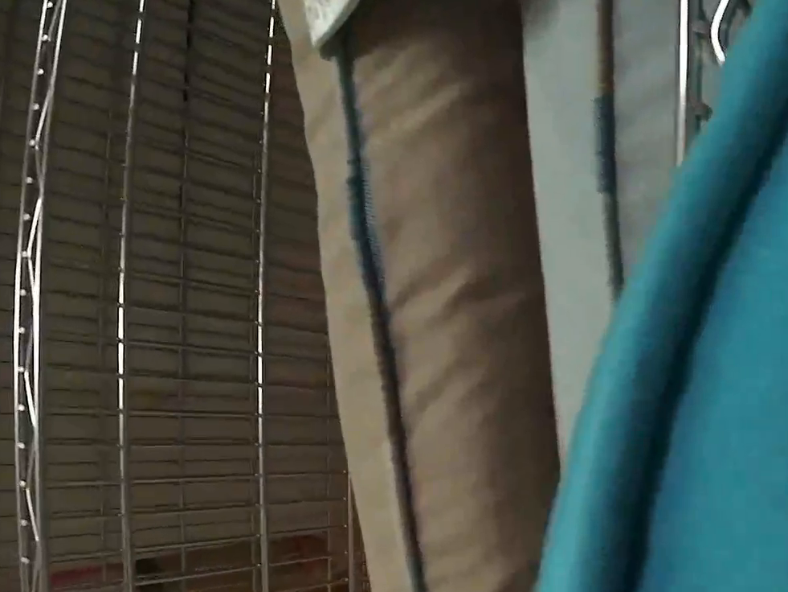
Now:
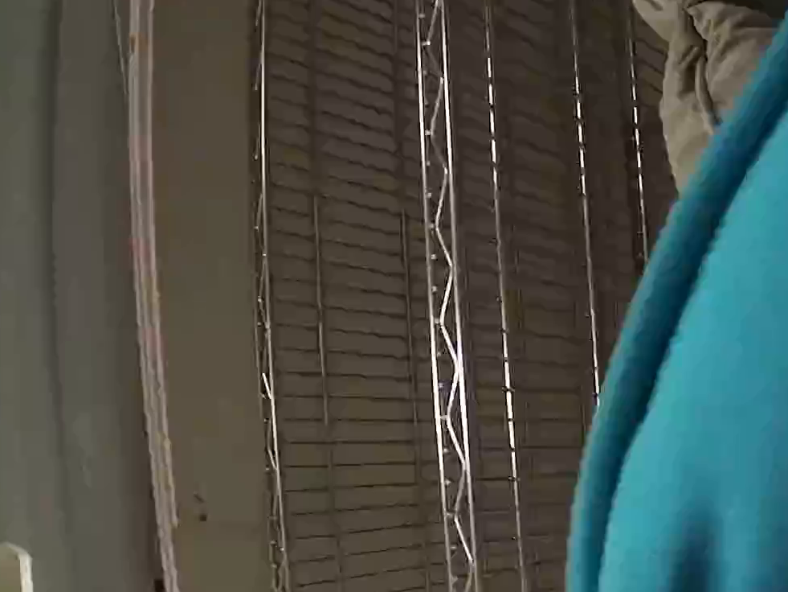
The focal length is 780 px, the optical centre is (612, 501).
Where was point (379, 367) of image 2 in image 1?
[61, 232]
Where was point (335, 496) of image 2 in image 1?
out of view
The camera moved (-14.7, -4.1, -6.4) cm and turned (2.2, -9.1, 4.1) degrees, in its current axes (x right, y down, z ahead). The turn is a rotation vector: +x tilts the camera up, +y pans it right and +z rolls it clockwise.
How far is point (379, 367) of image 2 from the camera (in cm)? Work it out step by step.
Match in image 1: (61, 232)
Lens distortion: too large to triangulate
Depth by eye ≈ 71.3 cm
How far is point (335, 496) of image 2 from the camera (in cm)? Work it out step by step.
Match in image 1: out of view, so can't triangulate
Depth by eye ≈ 67.4 cm
